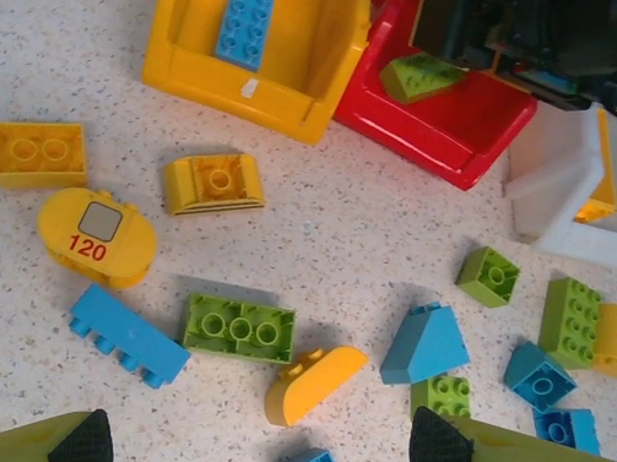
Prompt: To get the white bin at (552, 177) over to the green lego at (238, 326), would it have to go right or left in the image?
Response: left

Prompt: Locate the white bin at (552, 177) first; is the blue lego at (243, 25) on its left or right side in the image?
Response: left

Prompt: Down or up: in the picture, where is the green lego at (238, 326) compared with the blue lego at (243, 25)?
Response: down

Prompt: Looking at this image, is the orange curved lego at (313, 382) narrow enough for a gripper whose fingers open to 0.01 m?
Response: no

